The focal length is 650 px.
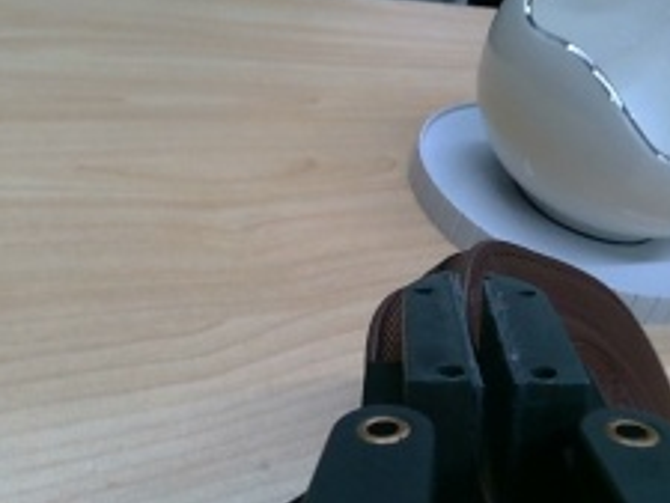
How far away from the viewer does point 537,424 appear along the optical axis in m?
0.08

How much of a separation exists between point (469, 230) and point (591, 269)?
0.173ft

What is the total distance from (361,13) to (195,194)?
0.901ft

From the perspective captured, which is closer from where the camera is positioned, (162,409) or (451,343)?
(451,343)

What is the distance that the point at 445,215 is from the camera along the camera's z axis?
277 millimetres

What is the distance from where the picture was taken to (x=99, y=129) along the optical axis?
11.61 inches

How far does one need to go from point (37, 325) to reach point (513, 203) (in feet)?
0.63

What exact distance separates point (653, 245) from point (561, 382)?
236mm

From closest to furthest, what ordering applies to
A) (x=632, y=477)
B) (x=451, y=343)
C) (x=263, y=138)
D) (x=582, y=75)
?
(x=632, y=477) < (x=451, y=343) < (x=582, y=75) < (x=263, y=138)

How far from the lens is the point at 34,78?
0.32 meters

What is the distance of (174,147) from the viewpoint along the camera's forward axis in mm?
294

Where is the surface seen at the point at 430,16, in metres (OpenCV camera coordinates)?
(0.076, -0.185, 0.515)

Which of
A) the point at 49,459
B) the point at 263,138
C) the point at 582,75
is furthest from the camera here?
the point at 263,138

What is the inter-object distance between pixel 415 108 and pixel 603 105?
0.548 feet

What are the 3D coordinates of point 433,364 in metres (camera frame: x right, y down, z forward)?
(0.013, 0.014, 0.080)

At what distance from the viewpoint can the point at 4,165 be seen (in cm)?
26.2

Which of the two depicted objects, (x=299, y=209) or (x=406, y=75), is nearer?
(x=299, y=209)

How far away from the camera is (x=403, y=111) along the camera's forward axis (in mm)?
368

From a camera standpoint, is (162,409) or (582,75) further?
(582,75)

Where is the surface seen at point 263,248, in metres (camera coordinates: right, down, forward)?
(-0.026, -0.001, 0.250)

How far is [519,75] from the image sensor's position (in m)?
0.24

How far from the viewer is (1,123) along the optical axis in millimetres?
285

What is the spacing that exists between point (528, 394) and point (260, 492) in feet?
0.38
